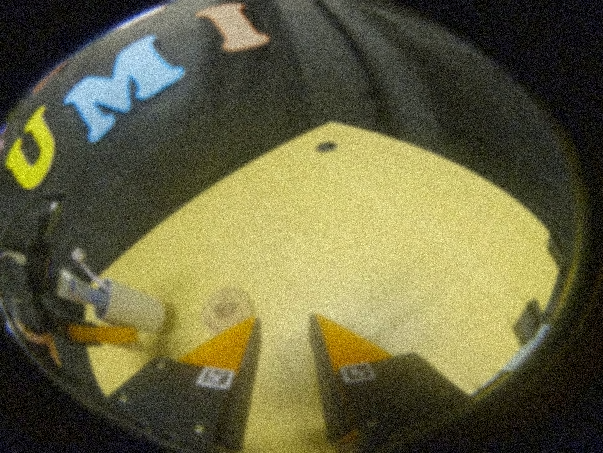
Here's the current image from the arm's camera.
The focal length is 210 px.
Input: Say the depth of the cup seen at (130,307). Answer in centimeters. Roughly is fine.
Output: 18 cm
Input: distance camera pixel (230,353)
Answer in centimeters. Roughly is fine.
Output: 9 cm
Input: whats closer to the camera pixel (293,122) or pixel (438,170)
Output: pixel (438,170)
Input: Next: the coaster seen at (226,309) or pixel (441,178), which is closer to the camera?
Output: the coaster seen at (226,309)
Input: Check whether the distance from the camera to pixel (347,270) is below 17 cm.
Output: no
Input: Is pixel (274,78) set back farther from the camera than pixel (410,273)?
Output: yes
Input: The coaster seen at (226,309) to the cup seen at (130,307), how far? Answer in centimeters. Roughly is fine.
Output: 15 cm
